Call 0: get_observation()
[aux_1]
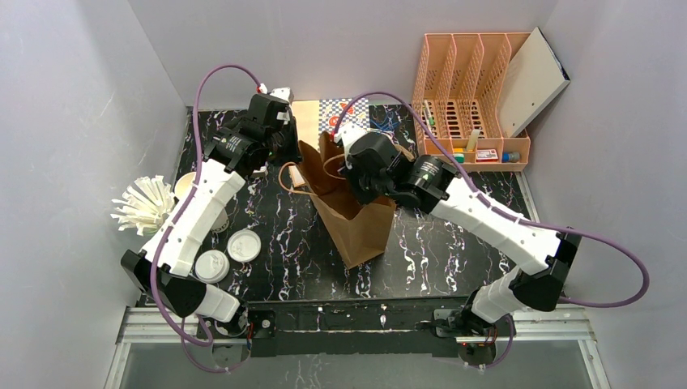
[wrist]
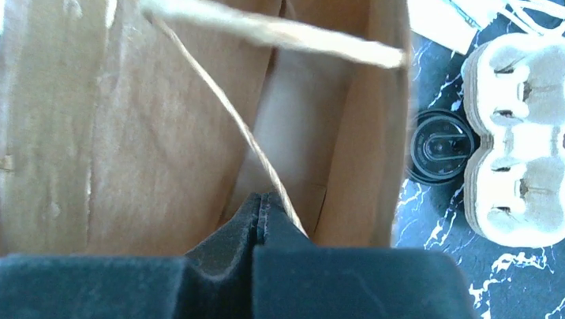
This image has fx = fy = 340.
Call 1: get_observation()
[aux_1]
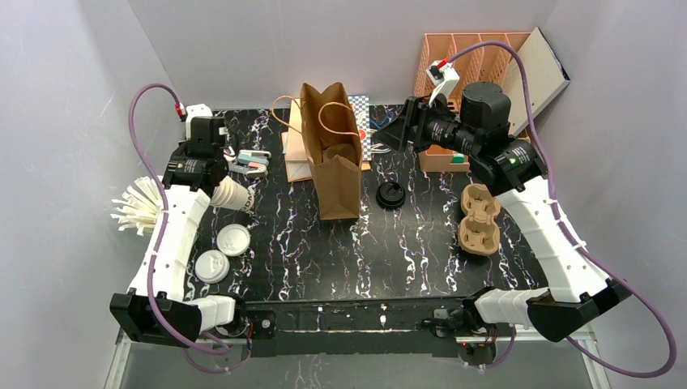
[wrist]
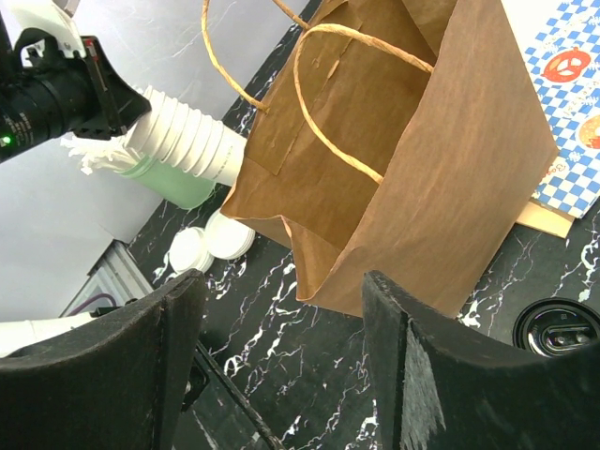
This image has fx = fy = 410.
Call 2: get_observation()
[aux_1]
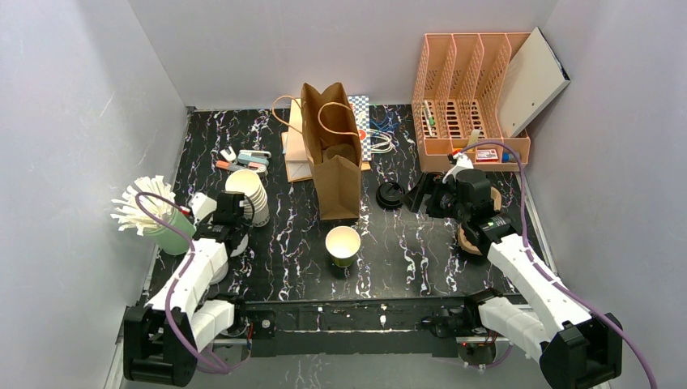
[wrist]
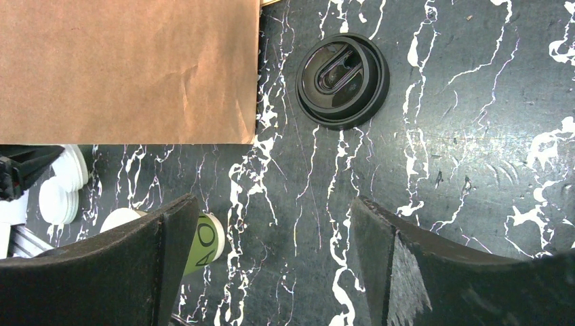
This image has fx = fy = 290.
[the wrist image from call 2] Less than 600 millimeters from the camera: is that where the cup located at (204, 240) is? yes
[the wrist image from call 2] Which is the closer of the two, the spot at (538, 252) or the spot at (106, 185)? the spot at (538, 252)
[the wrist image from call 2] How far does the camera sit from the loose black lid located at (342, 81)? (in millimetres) approximately 262 millimeters
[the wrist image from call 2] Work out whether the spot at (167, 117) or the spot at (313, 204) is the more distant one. the spot at (313, 204)
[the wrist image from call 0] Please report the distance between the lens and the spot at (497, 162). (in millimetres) approximately 364 millimeters
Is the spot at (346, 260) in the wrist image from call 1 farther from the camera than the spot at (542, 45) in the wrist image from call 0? no
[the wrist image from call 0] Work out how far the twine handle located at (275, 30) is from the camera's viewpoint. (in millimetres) approximately 78 millimeters
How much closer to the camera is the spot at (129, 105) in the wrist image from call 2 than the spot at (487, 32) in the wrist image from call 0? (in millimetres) 187 millimeters
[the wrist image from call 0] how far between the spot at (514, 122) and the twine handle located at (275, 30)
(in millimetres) approximately 364 millimeters
